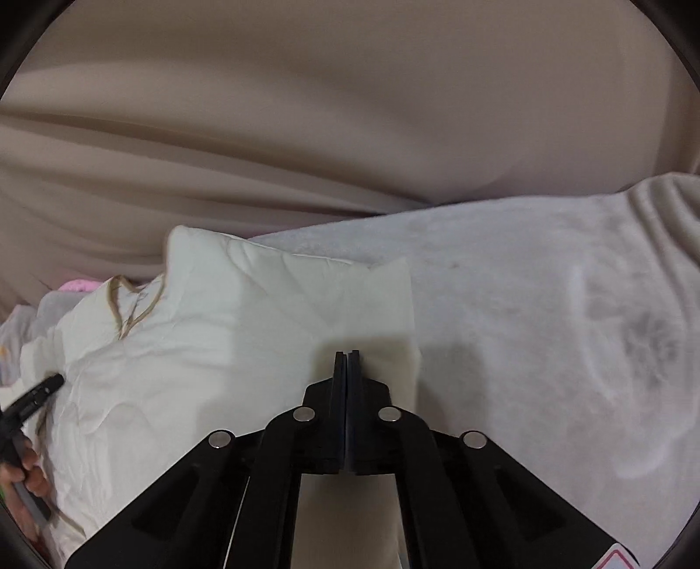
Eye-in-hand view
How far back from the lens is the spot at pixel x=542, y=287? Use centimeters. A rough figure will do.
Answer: 13
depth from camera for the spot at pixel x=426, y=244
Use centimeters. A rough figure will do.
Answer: 16
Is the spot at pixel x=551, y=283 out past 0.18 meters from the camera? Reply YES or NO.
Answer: NO
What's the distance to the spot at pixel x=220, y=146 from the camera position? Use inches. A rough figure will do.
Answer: 6
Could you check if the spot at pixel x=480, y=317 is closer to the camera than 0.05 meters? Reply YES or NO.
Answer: NO
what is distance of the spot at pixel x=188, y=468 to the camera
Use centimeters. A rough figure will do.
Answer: 5
